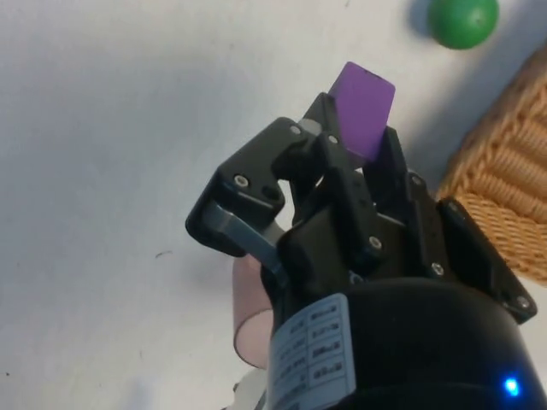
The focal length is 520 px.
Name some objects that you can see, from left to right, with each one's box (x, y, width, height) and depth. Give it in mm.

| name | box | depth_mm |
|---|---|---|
| pink cup | [232, 255, 41, 114] | 370 |
| green ball | [428, 0, 71, 50] | 327 |
| brown wicker basket | [438, 44, 109, 241] | 421 |

